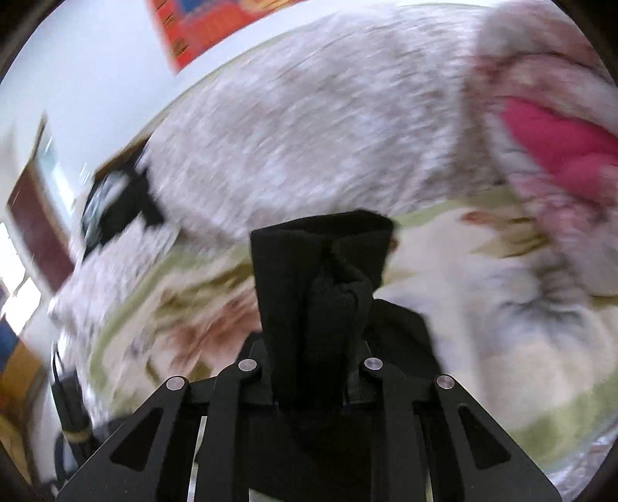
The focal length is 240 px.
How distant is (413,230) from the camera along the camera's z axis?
0.365 metres

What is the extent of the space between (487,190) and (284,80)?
1.575ft

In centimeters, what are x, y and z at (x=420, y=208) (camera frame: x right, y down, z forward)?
(21.1, -9.4, 40.4)

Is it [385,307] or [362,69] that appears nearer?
[385,307]

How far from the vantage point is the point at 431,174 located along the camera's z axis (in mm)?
422

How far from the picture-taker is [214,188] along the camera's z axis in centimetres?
56.8

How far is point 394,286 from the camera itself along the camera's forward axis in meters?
0.280

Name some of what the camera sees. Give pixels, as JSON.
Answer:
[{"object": "red poster", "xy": [201, 27]}, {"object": "pants", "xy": [320, 278]}]

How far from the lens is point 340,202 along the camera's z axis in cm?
49.6

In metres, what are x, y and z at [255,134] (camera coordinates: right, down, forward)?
(-0.125, -0.294, 0.501)

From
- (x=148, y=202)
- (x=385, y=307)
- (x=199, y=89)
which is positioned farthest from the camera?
(x=148, y=202)

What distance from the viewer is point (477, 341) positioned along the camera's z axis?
172mm

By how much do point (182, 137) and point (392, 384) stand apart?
720 millimetres

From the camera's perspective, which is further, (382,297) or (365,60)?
(365,60)

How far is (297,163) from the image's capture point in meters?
0.495

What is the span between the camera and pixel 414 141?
40.6cm

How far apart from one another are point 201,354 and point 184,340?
0.087 meters

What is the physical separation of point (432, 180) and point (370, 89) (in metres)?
0.225
